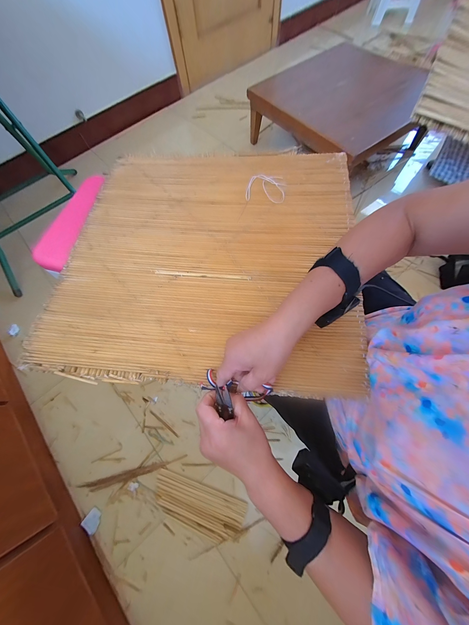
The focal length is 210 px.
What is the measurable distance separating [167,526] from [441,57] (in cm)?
150.7

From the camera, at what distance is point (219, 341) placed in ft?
1.120

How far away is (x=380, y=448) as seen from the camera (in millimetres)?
235

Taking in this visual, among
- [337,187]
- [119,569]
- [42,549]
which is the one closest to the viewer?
[337,187]

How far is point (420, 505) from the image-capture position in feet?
0.633

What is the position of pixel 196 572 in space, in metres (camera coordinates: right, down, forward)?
(-0.102, 0.689, 0.553)

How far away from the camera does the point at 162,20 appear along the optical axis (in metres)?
1.028

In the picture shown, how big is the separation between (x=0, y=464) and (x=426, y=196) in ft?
3.369

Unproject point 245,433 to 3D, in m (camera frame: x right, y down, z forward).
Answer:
(0.013, 0.145, 0.251)

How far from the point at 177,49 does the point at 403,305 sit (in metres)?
1.691

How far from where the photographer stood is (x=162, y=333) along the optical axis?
1.138 ft

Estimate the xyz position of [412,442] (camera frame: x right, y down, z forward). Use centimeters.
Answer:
(17.5, 12.8, 20.6)

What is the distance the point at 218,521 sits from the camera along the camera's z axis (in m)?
0.578

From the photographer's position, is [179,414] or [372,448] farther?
[179,414]

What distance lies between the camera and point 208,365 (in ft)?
1.076

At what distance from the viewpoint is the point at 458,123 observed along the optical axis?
58.2cm

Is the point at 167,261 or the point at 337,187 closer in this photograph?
the point at 167,261

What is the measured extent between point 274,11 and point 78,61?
1110mm

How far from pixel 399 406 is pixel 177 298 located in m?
0.342

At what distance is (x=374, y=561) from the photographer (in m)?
0.229

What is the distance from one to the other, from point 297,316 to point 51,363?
37.9cm

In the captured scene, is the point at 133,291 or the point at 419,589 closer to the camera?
the point at 419,589

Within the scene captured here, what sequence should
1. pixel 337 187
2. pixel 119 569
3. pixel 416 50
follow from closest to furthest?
pixel 337 187 < pixel 119 569 < pixel 416 50
